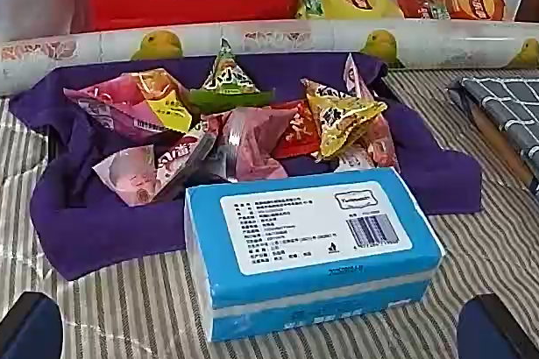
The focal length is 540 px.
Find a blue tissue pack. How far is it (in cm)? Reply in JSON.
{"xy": [335, 245], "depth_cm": 32.7}
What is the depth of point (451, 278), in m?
0.391
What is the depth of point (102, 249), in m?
0.358
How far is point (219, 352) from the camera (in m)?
0.323
